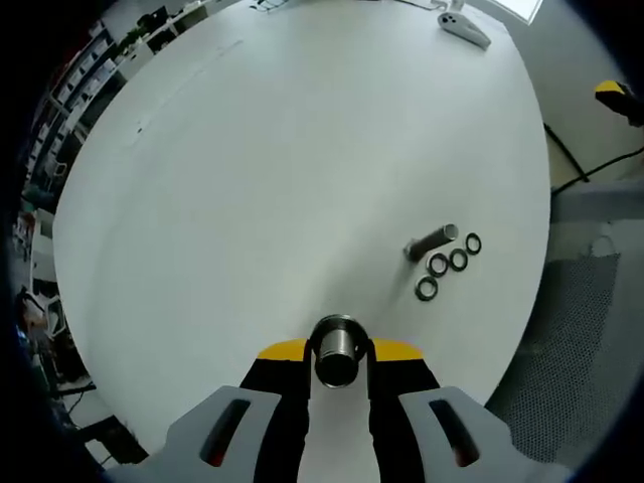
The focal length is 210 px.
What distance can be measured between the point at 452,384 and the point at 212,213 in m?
0.263

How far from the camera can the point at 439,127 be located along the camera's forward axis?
0.179m

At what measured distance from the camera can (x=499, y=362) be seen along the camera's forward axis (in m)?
0.136

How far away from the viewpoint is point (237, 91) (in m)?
0.200

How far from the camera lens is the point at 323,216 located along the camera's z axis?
16.5 cm

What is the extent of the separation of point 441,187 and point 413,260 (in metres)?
0.071

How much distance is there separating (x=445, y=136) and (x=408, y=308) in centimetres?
17.2

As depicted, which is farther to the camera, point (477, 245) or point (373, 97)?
point (373, 97)

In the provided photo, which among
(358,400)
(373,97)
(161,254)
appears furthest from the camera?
(373,97)

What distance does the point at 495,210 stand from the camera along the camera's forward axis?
16.2 centimetres

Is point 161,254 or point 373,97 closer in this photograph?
point 161,254

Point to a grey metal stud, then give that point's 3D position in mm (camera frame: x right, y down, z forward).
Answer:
[336, 349], at (1, 47, 89)

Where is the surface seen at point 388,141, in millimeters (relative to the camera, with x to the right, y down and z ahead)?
(50, -97, 176)

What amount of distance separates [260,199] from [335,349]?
134mm

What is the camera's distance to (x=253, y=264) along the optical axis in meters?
0.160

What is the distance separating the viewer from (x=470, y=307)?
5.84 inches

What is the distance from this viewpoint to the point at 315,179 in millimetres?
171

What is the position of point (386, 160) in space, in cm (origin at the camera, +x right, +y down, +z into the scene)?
(4.6, -7.5, 17.3)
